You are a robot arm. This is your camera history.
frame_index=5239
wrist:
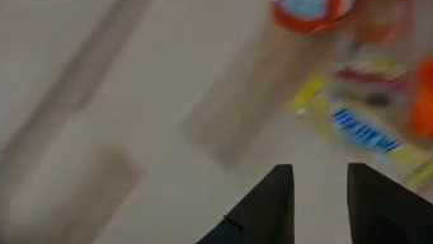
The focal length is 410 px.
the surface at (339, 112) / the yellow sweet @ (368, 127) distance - 0.5 inches
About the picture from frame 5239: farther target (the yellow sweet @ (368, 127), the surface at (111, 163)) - The surface at (111, 163)
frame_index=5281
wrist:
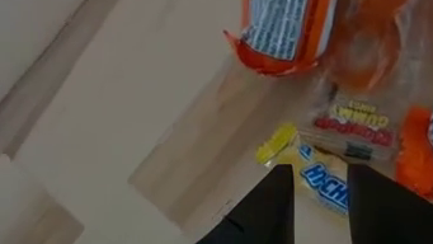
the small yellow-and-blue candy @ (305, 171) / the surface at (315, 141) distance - 0.4 inches
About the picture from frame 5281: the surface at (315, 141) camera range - 5.5 inches
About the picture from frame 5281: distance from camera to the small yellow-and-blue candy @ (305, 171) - 5.4 inches
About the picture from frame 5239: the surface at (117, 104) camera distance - 7.9 inches
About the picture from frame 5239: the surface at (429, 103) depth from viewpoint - 5.5 inches
